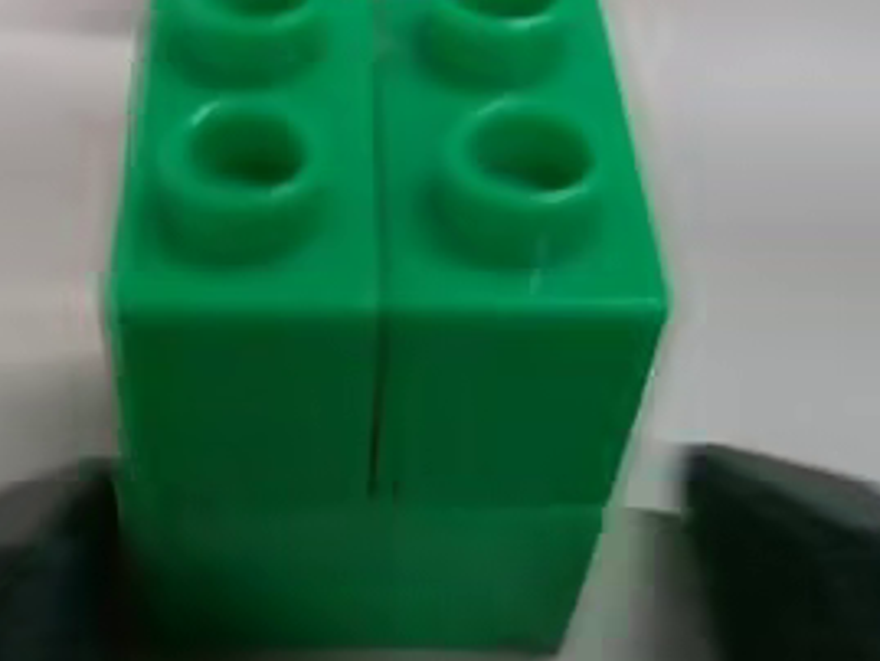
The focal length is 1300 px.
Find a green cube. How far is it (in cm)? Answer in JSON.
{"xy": [246, 240], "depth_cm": 7.7}
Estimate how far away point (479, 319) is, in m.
0.076
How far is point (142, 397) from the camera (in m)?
0.080
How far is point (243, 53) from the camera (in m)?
0.089
